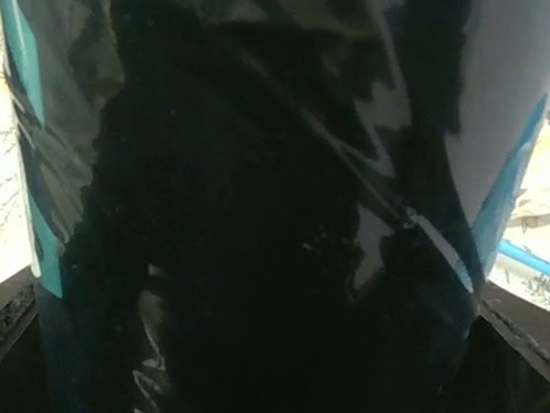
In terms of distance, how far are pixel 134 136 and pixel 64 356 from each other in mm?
39

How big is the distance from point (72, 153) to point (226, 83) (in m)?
0.019

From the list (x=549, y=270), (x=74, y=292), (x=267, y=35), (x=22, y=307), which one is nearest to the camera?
(x=267, y=35)

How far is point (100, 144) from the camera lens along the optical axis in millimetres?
63

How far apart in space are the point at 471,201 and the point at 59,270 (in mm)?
47

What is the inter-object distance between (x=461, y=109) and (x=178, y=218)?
0.028 metres

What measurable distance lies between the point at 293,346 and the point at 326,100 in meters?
0.029

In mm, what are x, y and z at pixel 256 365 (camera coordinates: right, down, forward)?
(-2, 17, 75)

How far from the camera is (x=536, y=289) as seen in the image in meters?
0.391

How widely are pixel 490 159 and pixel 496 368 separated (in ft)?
0.133

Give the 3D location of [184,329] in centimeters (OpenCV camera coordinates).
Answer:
(-1.0, 1.3, 7.3)

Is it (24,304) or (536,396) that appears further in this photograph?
(24,304)

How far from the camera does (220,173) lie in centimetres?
6.1

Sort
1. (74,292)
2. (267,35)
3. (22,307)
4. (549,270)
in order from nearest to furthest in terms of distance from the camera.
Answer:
(267,35), (74,292), (22,307), (549,270)

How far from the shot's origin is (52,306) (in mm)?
84

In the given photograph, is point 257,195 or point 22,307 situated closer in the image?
point 257,195

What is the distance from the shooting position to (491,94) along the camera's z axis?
6.2 centimetres

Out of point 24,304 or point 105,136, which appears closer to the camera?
point 105,136

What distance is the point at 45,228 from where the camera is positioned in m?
0.076

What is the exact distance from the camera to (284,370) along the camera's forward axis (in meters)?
0.076

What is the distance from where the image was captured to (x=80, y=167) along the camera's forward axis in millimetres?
66

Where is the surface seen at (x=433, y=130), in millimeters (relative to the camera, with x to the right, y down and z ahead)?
(14, -7, 62)

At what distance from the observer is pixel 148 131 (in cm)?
6.0
